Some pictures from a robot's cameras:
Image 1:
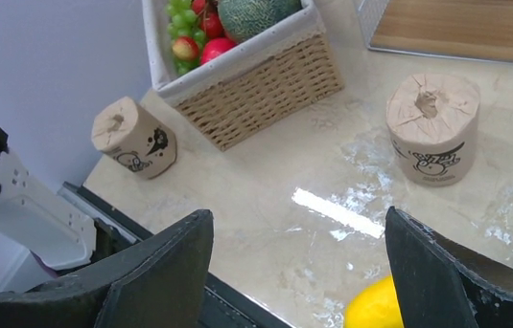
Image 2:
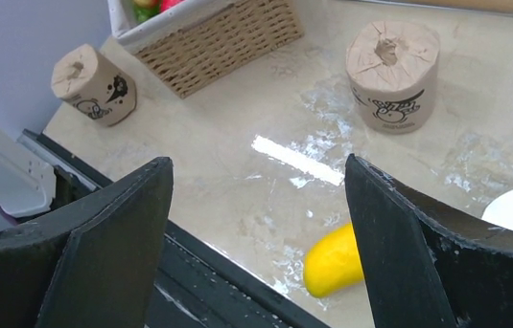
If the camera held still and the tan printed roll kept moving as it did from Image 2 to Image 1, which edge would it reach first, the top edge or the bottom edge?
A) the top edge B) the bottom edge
B)

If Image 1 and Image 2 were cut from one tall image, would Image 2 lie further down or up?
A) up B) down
B)

